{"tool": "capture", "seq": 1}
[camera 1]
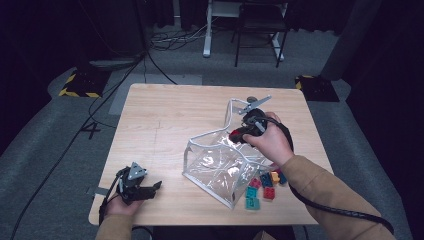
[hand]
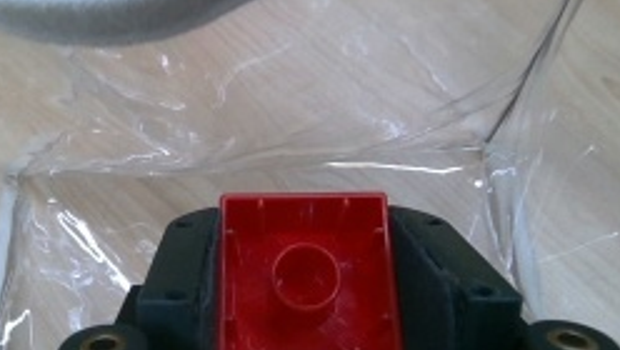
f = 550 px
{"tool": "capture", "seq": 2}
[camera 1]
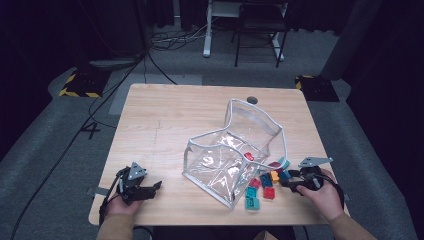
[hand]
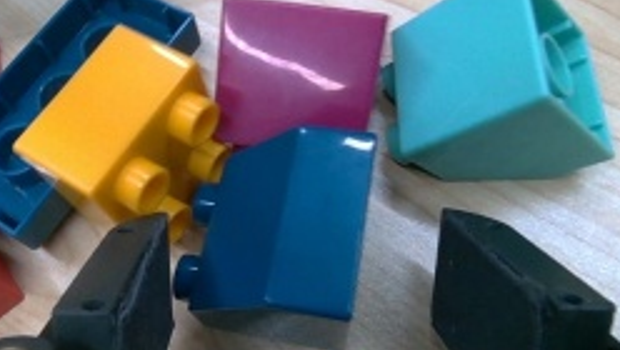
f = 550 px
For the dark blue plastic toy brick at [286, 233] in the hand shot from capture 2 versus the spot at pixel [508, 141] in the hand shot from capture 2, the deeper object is the spot at pixel [508, 141] in the hand shot from capture 2.
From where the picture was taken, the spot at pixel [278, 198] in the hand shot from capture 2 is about 9 cm away.
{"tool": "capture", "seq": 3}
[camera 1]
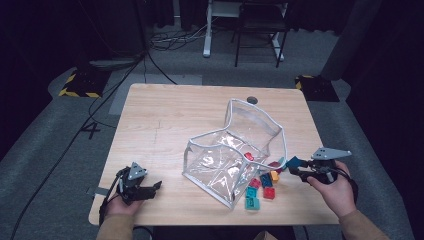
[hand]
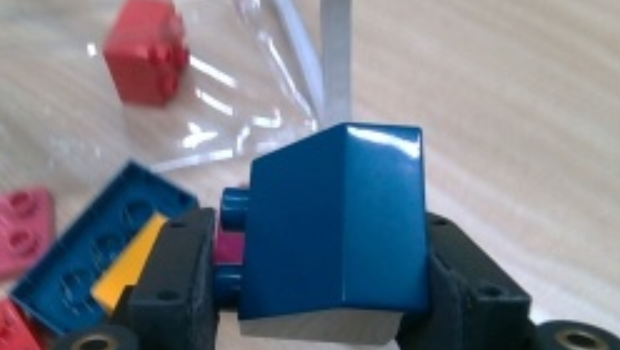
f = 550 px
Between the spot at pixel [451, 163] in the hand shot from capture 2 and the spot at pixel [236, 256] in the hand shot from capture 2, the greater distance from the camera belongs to the spot at pixel [451, 163] in the hand shot from capture 2.
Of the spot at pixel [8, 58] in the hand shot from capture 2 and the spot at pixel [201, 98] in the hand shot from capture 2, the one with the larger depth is the spot at pixel [8, 58] in the hand shot from capture 2.
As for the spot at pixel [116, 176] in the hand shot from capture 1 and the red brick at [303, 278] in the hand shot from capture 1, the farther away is the spot at pixel [116, 176] in the hand shot from capture 1.
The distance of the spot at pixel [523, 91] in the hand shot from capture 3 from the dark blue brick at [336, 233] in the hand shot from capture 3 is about 18 cm.
